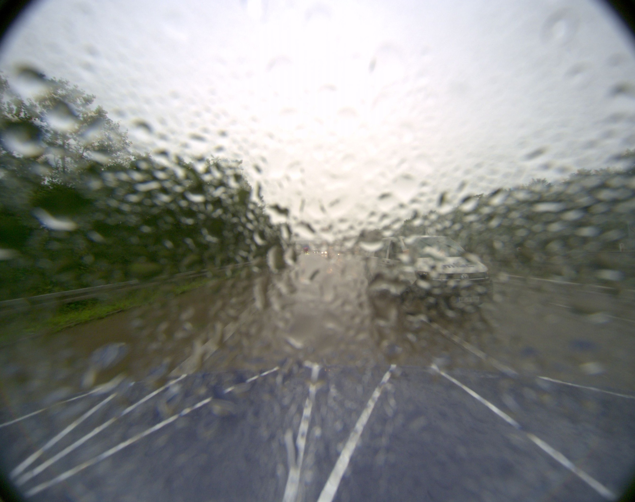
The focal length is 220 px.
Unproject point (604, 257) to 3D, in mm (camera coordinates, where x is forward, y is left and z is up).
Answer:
(8716, -11164, -179)

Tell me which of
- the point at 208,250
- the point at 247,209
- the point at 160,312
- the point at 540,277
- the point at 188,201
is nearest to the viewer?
the point at 160,312

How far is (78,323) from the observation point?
210 inches

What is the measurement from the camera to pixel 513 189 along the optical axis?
47473mm

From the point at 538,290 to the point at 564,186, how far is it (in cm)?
4069

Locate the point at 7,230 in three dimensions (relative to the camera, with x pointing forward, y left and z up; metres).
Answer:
(6.89, 9.60, 0.70)

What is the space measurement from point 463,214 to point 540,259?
177 ft

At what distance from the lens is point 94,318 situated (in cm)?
575

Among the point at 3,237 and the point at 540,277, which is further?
the point at 540,277

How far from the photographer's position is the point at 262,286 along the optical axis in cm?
1087

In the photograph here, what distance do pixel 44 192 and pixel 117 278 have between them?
4289 mm

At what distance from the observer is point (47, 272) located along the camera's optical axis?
25.4ft

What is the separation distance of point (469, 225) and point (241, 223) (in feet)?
178

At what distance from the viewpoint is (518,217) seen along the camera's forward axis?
40502 mm

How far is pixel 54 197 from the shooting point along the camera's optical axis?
8.72m

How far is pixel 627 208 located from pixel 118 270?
50265 millimetres

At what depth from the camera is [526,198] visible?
40.7m

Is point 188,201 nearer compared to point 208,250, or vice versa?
point 188,201

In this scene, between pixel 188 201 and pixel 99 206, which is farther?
pixel 188 201

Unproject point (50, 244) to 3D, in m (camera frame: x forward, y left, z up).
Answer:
(8.00, 9.62, 0.34)

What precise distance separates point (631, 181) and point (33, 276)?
4942cm

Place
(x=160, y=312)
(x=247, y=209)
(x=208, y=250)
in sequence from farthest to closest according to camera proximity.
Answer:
1. (x=247, y=209)
2. (x=208, y=250)
3. (x=160, y=312)

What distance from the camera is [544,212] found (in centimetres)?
3650
